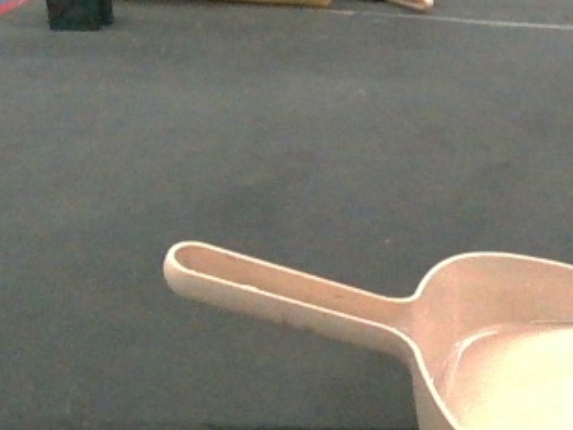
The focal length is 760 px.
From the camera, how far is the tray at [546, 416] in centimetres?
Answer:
38.3 cm
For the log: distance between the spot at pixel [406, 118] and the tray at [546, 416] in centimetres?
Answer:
55.5 cm
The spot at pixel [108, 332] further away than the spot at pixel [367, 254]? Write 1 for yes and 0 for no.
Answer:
0
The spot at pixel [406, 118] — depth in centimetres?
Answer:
89.1 cm
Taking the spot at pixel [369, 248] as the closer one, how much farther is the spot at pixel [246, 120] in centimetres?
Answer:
30.4 cm
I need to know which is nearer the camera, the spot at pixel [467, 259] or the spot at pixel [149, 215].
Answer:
The spot at pixel [467, 259]
